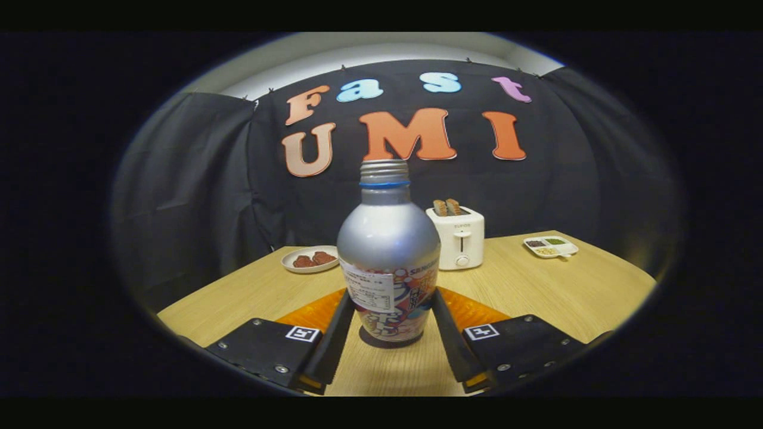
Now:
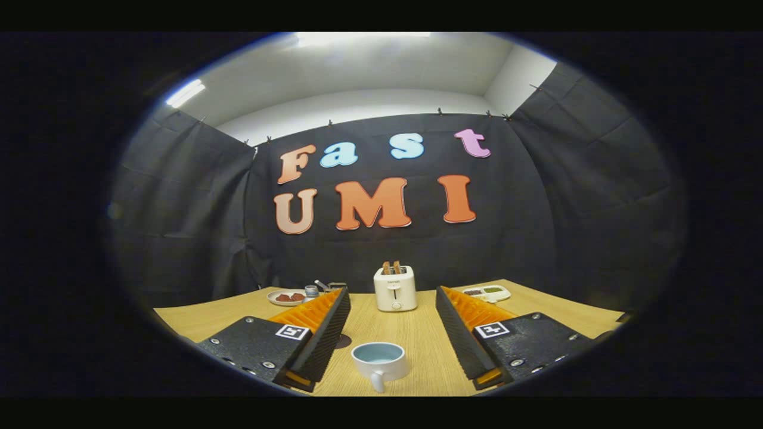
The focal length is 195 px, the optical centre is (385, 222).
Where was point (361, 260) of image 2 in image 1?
hidden
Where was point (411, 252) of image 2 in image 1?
[458, 191]
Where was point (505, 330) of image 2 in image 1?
on the gripper
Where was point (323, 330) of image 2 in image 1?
on the gripper
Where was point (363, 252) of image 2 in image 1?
hidden
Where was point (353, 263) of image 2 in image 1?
hidden
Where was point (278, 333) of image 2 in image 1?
on the gripper
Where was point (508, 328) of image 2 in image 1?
on the gripper
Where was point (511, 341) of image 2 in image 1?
on the gripper
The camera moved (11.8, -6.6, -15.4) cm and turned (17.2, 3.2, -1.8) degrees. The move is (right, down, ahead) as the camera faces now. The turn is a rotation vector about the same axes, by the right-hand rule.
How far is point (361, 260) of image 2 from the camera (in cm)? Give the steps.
Match in image 1: hidden, so can't triangulate
Estimated depth ≈ 90.3 cm
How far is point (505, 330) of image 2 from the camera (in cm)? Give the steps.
Match in image 1: it moves with the camera, so can't triangulate
Estimated depth ≈ 6.3 cm
